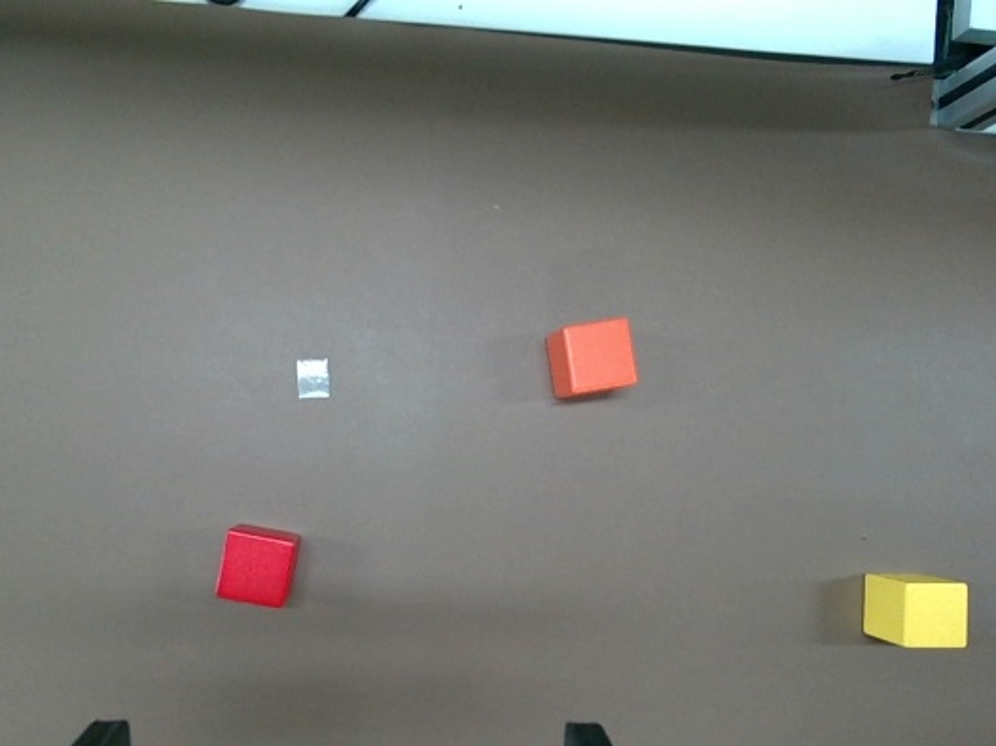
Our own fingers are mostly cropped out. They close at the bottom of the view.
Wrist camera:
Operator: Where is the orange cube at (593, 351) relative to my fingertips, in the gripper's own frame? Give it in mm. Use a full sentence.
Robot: It's 153 mm to the right, 110 mm up and 378 mm forward in the gripper's frame.
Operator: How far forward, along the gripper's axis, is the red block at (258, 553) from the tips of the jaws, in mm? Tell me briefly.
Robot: About 354 mm along the axis.
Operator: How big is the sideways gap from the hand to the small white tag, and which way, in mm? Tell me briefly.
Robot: It comes to 56 mm to the left.
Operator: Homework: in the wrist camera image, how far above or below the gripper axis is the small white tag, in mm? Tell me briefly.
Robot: The small white tag is 98 mm up.
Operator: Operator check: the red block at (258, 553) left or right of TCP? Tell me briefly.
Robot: Left, that's it.
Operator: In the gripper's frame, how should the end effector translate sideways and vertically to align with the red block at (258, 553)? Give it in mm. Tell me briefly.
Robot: Shift 88 mm to the left and 33 mm down.
